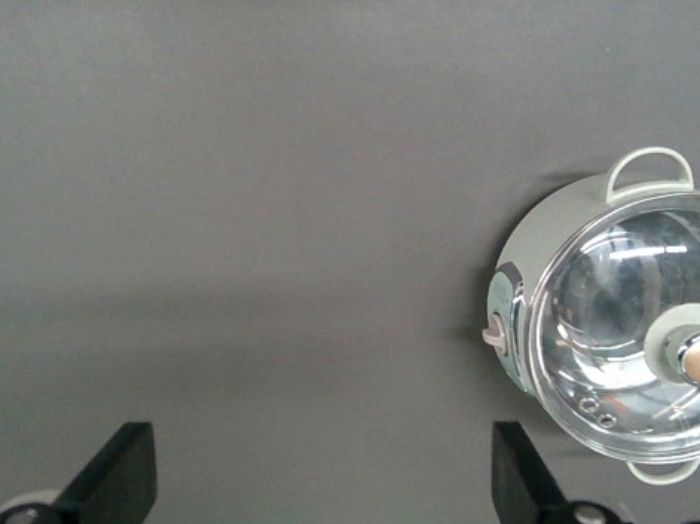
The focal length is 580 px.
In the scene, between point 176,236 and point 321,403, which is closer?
point 176,236

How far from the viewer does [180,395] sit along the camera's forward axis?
65.0 centimetres

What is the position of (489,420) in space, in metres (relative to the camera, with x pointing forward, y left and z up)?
(0.658, -0.158, -0.180)

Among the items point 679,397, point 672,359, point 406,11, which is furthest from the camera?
point 406,11

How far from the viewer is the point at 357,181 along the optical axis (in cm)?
59.0

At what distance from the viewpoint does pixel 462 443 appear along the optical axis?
2.181 ft

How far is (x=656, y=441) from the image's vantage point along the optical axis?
0.503m

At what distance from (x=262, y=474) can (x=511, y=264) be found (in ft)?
1.240

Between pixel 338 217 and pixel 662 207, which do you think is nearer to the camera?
pixel 662 207

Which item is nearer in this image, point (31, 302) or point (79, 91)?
point (79, 91)

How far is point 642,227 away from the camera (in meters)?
0.559

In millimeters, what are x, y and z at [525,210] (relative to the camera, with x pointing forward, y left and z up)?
(597, -182, 55)

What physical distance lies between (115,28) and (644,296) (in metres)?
0.586

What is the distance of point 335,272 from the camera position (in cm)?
61.4

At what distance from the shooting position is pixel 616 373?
1.790 feet

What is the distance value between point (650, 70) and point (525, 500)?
0.568 m

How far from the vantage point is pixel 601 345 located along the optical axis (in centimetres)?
58.0

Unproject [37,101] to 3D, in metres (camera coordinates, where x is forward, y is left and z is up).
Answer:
(0.571, 0.316, 0.162)

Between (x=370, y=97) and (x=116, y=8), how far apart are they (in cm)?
26.3

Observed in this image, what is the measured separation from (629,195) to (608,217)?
30 millimetres

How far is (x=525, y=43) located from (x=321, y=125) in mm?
216

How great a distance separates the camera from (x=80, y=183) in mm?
592

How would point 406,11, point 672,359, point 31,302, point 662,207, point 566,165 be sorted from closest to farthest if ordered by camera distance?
point 672,359 → point 662,207 → point 406,11 → point 566,165 → point 31,302
